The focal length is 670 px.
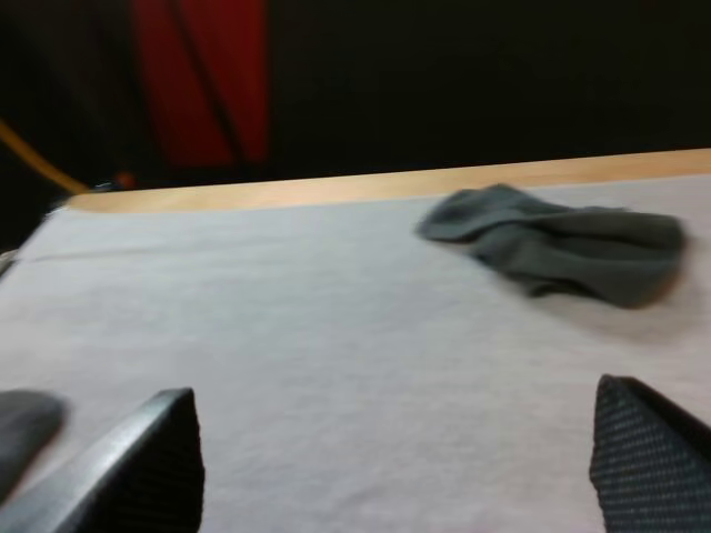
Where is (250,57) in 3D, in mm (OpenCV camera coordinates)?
(-192, -374, 1155)

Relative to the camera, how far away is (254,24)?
110.8 cm

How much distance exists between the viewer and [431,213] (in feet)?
2.36

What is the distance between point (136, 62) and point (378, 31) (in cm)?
48.8

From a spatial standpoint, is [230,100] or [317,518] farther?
[230,100]

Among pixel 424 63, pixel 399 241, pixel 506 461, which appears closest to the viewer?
pixel 506 461

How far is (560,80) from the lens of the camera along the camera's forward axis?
1.00m

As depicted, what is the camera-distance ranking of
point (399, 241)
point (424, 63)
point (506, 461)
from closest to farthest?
point (506, 461), point (399, 241), point (424, 63)

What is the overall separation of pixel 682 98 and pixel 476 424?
27.13 inches

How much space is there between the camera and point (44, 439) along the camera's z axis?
0.63 metres

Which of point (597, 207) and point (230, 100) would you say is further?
point (230, 100)

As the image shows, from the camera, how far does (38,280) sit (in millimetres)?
863

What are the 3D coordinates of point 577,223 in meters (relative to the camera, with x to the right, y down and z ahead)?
(0.191, -0.048, 0.607)

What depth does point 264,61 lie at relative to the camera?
1152 millimetres

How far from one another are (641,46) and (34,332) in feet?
2.85

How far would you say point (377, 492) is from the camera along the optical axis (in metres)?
0.51

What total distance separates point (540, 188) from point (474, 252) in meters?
0.13

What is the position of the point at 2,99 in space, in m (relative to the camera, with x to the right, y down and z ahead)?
(-0.653, -0.322, 1.232)

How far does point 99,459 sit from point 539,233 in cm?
56.6

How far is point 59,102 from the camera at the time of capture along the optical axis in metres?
1.35

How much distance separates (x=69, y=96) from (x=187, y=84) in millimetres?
269

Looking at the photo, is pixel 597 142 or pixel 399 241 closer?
pixel 399 241

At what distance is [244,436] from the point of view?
1.892 feet
